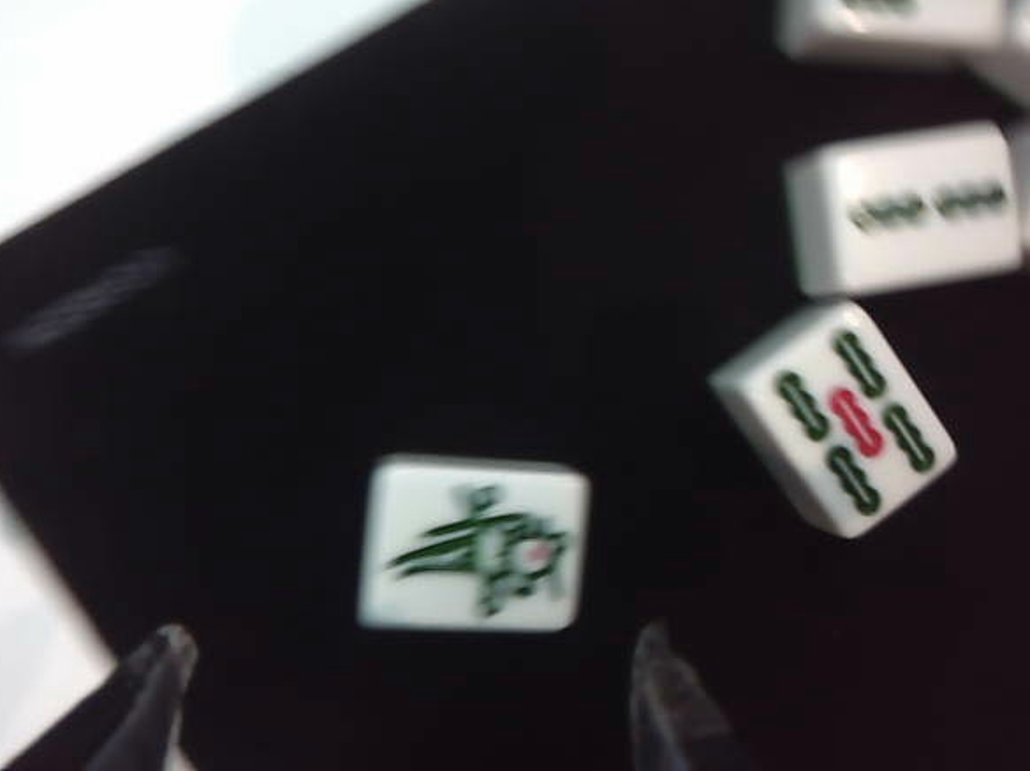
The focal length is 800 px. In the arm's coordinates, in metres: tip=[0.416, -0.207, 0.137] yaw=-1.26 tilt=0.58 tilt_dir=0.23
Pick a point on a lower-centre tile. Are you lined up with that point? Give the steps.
Lower-centre tile: at (472, 541)
Going straight down, the gripper lands at: (415, 555)
Offset right in the picture ≈ 0.012 m
Offset up in the picture ≈ 0.004 m
Picture right, in the arm's axes = (cos(yaw), sin(yaw)) = (cos(-1.26), sin(-1.26)) = (0.306, -0.952)
Picture up, in the arm's axes = (-sin(yaw), cos(yaw)) = (0.952, 0.306)
Move = offset right × picture right + offset up × picture up = 0.012 × (0.306, -0.952) + 0.004 × (0.952, 0.306) = (0.007, -0.010) m
Goal = tip + move = (0.416, -0.207) + (0.007, -0.010) = (0.423, -0.217) m
Length of the move = √(0.007² + (-0.010)²) = 0.012 m
Lined up (within 0.02 m)? 0.012 < 0.02, so yes
